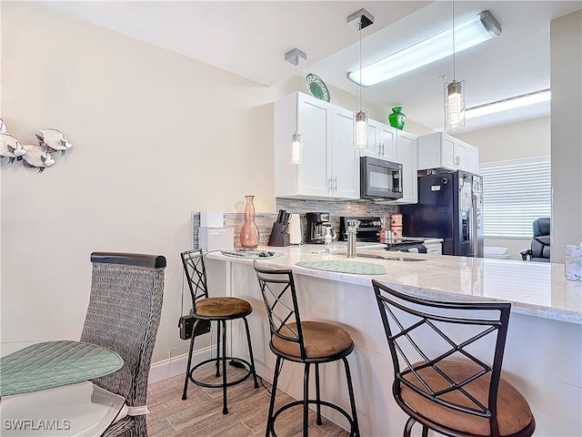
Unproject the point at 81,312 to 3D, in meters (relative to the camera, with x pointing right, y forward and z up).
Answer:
(-1.35, 2.07, -0.60)

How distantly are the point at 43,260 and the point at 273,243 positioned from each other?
1704 millimetres

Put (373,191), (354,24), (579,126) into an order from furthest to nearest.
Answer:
1. (373,191)
2. (579,126)
3. (354,24)

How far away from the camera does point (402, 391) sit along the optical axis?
3.58 ft

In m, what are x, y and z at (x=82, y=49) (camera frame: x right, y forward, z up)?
(-1.35, 2.08, 1.09)

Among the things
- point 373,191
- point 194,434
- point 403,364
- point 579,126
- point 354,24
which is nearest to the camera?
point 403,364

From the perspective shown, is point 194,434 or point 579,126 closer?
point 194,434

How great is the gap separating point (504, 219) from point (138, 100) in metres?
6.17

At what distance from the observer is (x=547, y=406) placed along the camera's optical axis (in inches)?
43.6

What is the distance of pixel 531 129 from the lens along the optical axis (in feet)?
18.0

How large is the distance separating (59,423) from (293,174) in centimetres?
238

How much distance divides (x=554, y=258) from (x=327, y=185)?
196cm

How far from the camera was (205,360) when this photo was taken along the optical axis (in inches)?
105

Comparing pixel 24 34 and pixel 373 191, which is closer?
pixel 24 34

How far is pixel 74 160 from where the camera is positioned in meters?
2.04

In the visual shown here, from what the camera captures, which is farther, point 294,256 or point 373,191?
point 373,191

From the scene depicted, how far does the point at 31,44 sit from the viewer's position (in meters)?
1.89

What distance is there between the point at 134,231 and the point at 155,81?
1.13m

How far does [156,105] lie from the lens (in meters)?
2.41

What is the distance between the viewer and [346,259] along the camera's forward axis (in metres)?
2.05

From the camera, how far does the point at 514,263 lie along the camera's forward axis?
181 centimetres

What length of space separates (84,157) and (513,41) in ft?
12.1

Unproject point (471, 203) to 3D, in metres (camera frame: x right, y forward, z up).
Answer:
(2.47, 4.40, 0.21)
